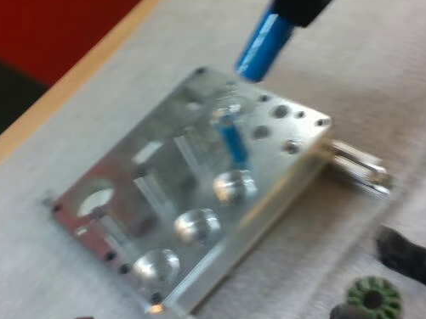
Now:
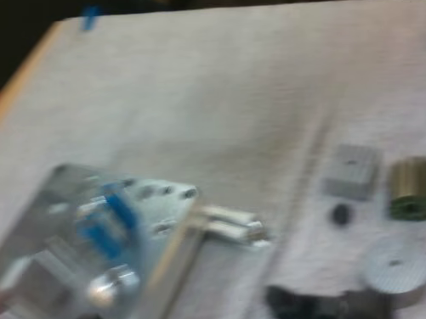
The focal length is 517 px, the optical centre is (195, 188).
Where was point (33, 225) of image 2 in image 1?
[170, 115]
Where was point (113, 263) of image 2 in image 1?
[238, 166]
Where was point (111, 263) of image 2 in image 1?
[236, 166]
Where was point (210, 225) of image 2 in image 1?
[335, 158]
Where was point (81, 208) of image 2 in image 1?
[218, 110]
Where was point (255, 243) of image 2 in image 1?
[376, 187]
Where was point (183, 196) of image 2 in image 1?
[315, 123]
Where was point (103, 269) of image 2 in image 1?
[228, 168]
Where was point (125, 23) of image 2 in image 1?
out of view
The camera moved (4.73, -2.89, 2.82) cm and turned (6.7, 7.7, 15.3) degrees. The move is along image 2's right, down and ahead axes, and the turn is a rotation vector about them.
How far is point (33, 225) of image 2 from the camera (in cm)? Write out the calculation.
Same point in image 1: (170, 115)
Lens distortion: small
Without the rotation = (170, 115) rotated by (-6.7, -7.7, -15.3) degrees = (90, 193)
Disparity in x = 90 - 33 = 57 px
Pixels from centre = 90 - 195 = -105 px
Depth = (focal length * move right - pixels from centre * move ahead) / disparity = (517 * 4.73 - (-105) * 2.82) / 57 = (2445.41 - (-296.1)) / 57 = 2741.51 / 57 = 48.1 cm
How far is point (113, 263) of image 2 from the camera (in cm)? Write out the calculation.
Same point in image 1: (238, 166)
Lens distortion: small
Without the rotation = (238, 166) rotated by (-6.7, -7.7, -15.3) degrees = (170, 225)
Disparity in x = 170 - 113 = 57 px
Pixels from centre = 170 - 195 = -25 px
Depth = (focal length * move right - pixels from centre * move ahead) / disparity = (517 * 4.73 - (-25) * 2.82) / 57 = (2445.41 - (-70.5)) / 57 = 2515.91 / 57 = 44.1 cm
